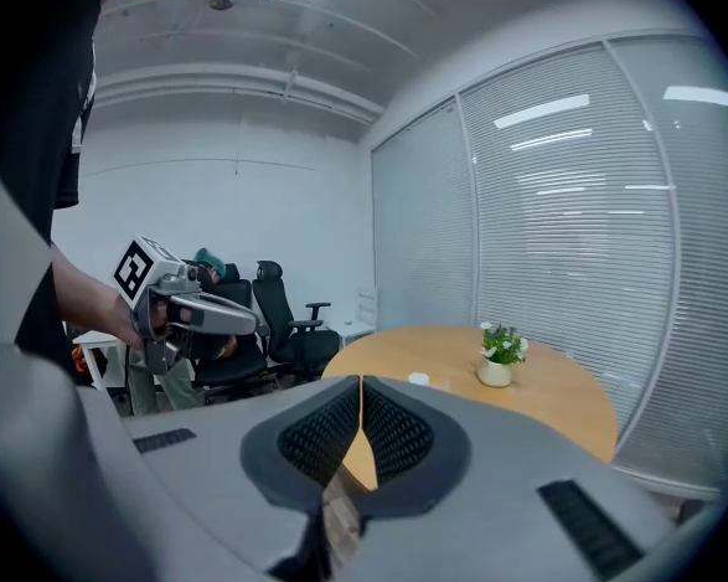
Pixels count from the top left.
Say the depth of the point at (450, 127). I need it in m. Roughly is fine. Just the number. 1.0
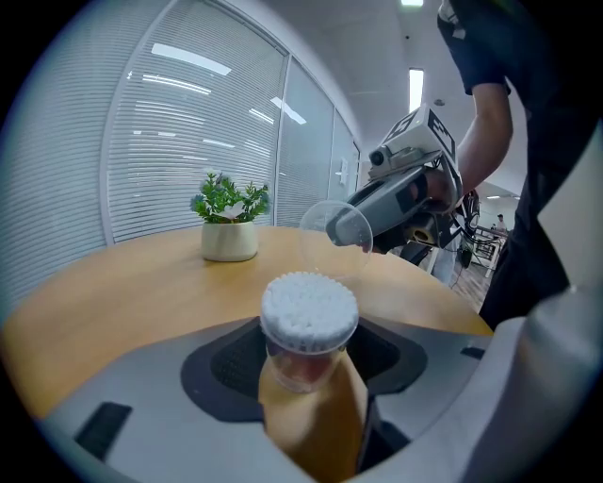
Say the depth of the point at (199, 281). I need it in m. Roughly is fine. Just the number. 0.2
